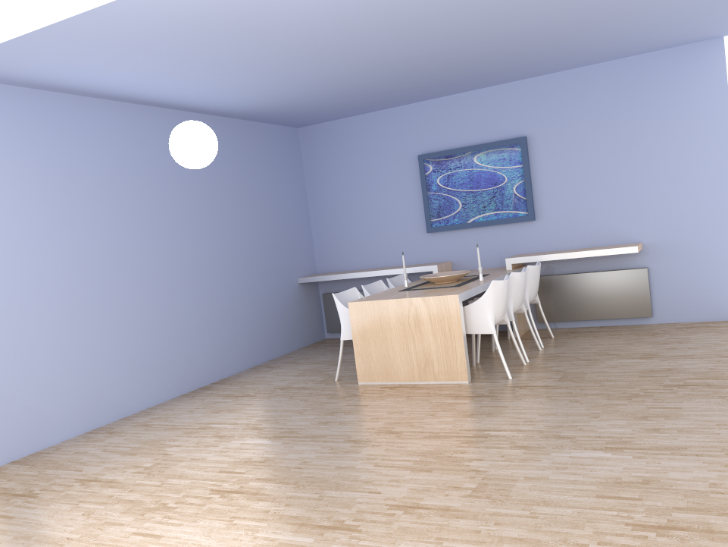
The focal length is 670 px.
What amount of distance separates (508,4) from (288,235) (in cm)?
424

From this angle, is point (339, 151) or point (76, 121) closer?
point (76, 121)

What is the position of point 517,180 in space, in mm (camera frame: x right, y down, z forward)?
(1655, -999, 7255)

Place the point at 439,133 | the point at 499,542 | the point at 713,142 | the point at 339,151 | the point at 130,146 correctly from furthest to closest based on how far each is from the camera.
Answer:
1. the point at 339,151
2. the point at 439,133
3. the point at 713,142
4. the point at 130,146
5. the point at 499,542

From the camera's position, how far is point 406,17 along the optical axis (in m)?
4.54

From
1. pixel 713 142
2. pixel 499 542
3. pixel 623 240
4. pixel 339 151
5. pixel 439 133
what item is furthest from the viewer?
pixel 339 151

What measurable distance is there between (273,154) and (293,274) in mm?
1442

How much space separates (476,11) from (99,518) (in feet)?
12.8

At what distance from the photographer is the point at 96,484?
4040 millimetres

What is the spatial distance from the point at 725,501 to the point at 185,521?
8.06 ft

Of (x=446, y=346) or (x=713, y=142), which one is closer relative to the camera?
(x=446, y=346)

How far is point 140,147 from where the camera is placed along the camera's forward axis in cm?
611

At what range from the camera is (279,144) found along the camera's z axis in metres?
8.10

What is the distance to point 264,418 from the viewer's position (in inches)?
200

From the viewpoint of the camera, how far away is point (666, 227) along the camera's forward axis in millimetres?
6697

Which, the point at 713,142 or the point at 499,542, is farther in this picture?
the point at 713,142

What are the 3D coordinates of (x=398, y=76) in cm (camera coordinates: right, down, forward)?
(33, -184, 629)

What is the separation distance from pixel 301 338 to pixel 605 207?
3.79 m

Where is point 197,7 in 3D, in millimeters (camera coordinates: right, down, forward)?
(-962, -1531, 3903)

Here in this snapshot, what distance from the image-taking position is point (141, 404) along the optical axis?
5860 mm

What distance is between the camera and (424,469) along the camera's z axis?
3583mm

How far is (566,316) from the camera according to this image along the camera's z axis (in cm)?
717

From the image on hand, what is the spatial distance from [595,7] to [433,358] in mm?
2897
